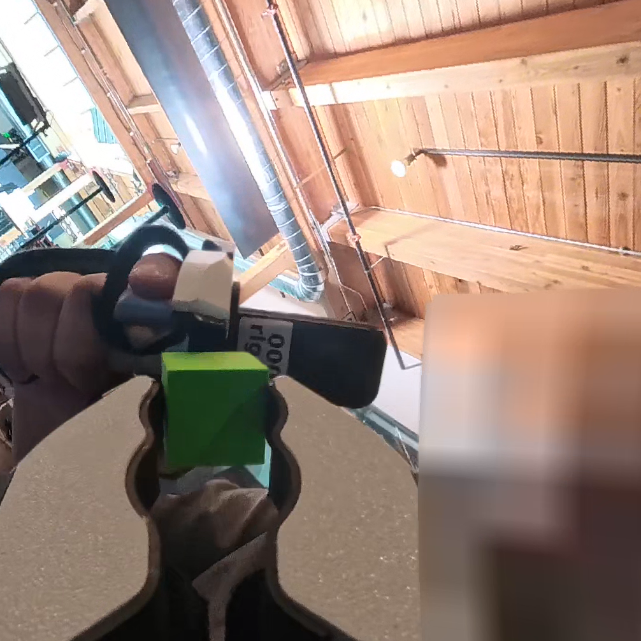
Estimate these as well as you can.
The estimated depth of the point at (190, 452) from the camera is twelve centimetres.
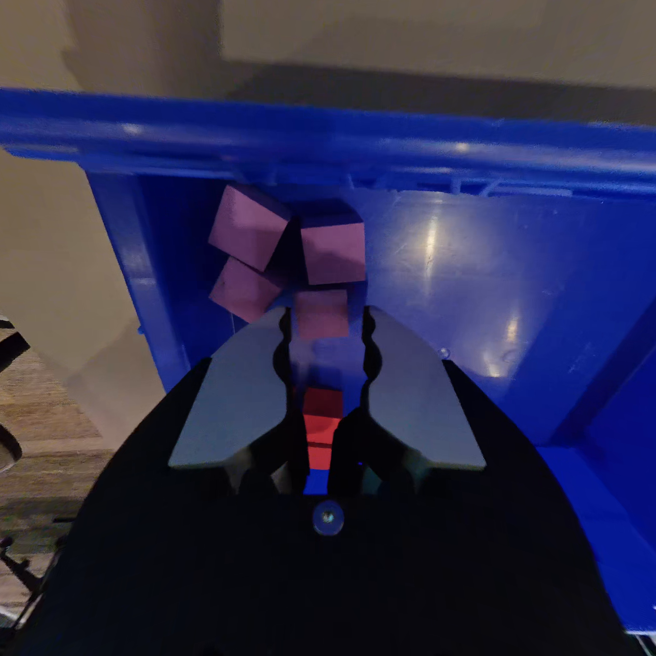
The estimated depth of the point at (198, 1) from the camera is ten centimetres.
